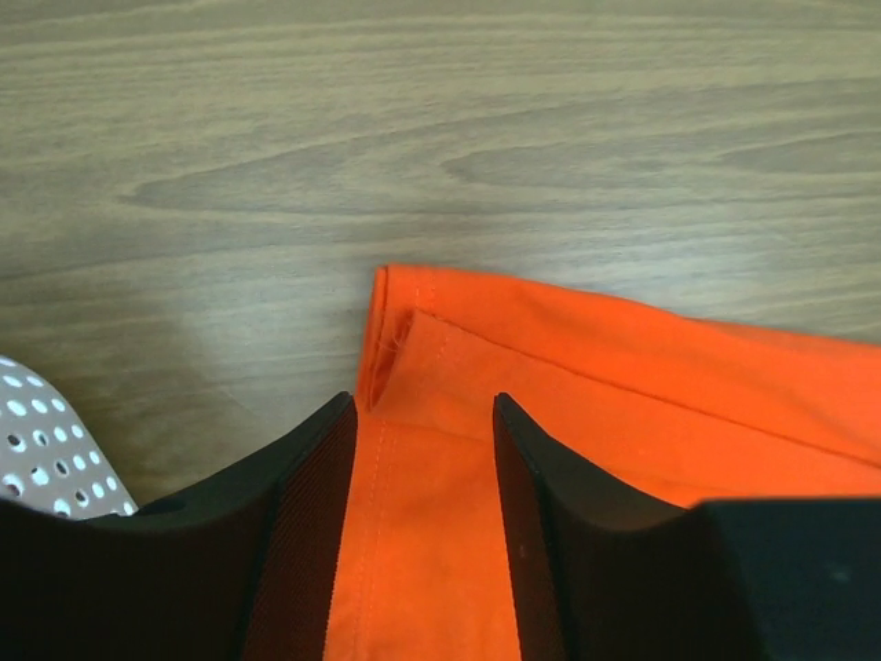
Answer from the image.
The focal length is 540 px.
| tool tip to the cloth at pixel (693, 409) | 0.139 m |
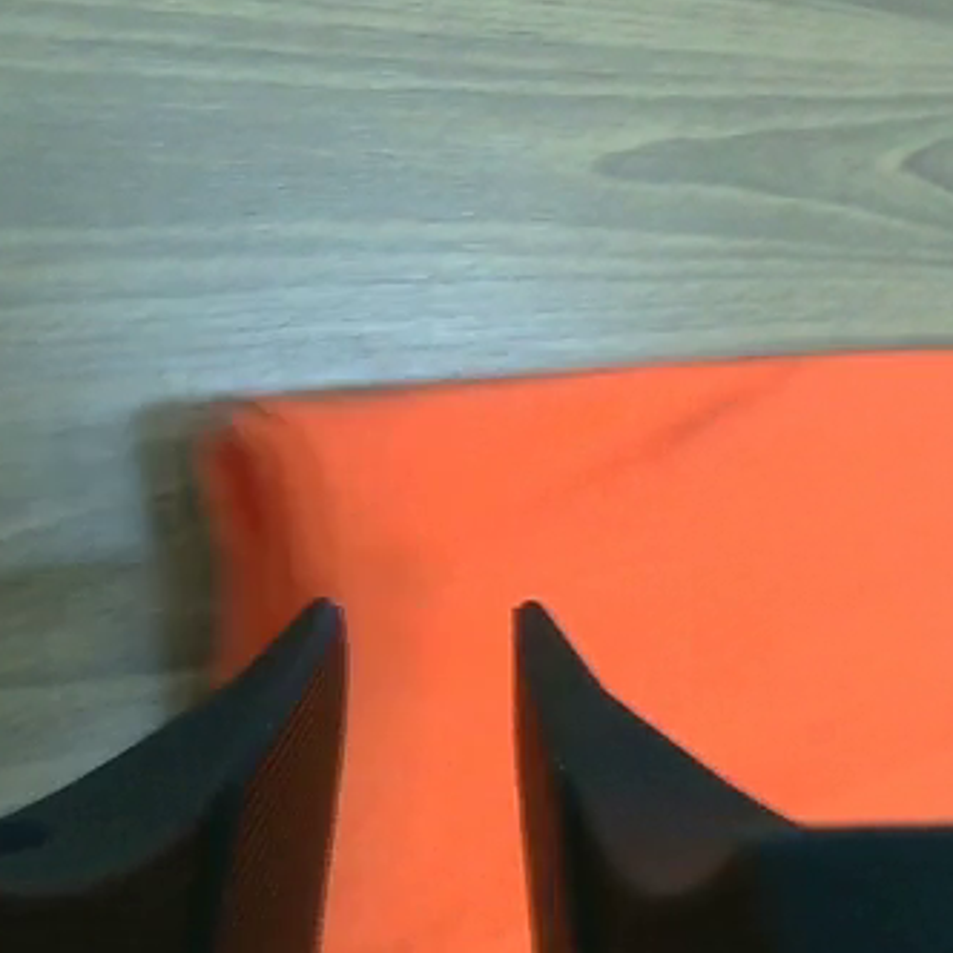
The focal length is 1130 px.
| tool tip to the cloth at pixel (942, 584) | 0.200 m |
